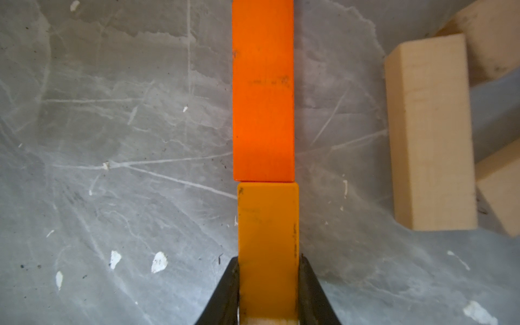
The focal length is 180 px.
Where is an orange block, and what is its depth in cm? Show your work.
Location: (268, 201)
Edge pixels: (238, 253), (298, 253)
Size in the image = 298 − 238 = 60 px
Real size ≈ 2.6 cm
Depth = focal length × real size / size in the image = 180 × 2.6 / 60 = 7.8 cm
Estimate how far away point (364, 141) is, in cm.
9.2
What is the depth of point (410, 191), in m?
0.077
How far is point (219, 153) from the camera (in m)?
0.102
